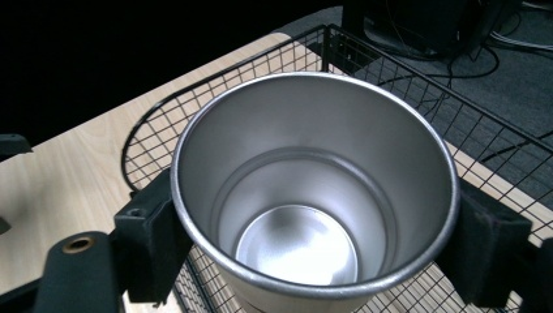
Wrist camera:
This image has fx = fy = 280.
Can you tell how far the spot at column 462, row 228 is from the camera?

6.7 cm

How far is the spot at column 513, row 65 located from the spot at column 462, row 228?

181.2 cm

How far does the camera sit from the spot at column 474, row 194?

6.8 cm

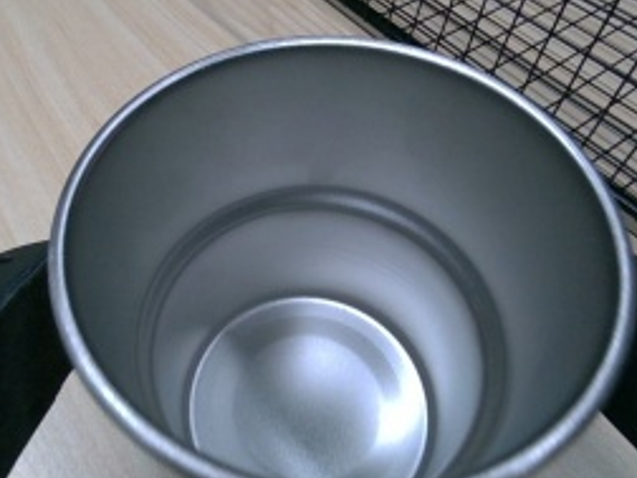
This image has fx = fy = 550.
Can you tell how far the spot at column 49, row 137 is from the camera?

19.4 cm

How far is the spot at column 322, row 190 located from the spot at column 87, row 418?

8.9 cm

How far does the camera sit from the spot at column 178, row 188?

9.3 cm

